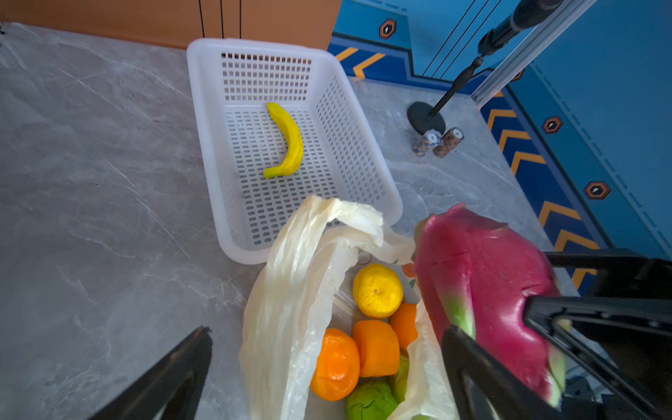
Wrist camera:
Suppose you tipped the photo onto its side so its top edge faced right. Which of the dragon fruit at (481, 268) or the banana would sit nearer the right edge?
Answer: the banana
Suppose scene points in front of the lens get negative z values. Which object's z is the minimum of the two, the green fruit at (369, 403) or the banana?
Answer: the banana
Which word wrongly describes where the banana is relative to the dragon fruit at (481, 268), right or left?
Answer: right
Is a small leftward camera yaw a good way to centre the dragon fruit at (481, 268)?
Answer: no
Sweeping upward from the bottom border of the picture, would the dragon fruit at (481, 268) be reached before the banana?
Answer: yes
